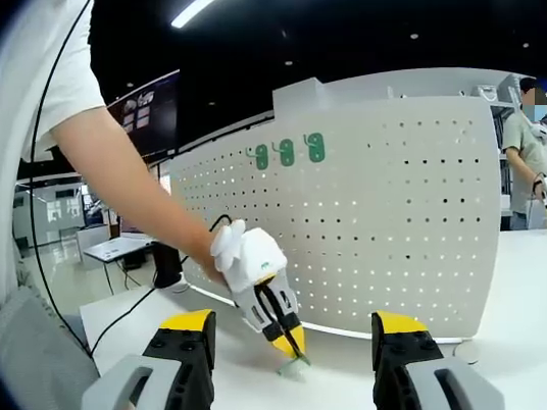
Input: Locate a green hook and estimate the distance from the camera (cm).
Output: <297, 361>, 24 cm
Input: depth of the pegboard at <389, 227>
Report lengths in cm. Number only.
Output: 26
